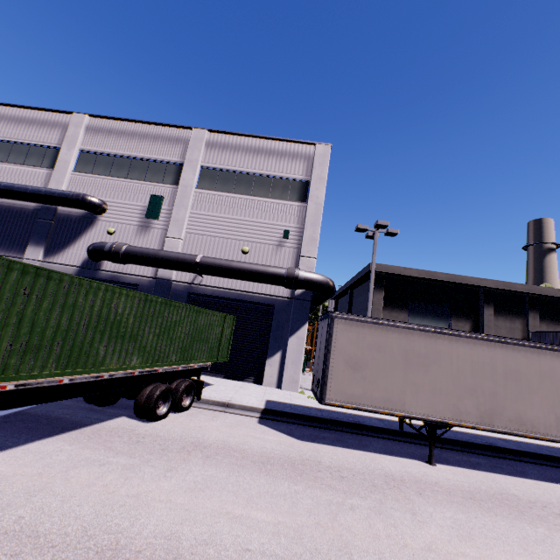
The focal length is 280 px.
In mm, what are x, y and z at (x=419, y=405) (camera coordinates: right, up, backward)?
(4209, -3787, -8445)

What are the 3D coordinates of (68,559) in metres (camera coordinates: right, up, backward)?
(-2.59, -3.42, -3.43)

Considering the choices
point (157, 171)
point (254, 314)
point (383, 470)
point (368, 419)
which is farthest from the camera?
point (157, 171)

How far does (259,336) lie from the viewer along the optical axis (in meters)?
15.9

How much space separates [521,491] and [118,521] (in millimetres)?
9621

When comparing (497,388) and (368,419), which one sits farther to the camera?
(368,419)

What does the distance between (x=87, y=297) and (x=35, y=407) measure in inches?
178

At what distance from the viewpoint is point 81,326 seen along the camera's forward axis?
6270 millimetres

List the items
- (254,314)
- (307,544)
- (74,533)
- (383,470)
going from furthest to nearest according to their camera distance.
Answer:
(254,314) > (383,470) > (307,544) > (74,533)

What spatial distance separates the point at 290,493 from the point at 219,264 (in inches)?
438

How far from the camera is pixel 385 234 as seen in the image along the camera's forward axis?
1688 cm

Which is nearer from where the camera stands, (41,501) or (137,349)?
(41,501)

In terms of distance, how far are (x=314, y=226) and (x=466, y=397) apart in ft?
36.7

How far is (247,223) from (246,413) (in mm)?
10660

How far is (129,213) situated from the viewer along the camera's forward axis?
1714 cm

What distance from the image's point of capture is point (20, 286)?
201 inches

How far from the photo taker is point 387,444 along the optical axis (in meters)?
9.57

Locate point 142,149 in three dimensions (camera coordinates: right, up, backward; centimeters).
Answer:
(-886, 841, -1800)

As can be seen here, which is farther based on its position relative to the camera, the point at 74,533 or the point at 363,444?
the point at 363,444

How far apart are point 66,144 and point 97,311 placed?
684 inches

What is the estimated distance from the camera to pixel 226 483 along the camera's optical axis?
18.5 feet

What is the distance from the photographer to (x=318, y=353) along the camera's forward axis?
34.1ft

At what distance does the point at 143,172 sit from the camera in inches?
701
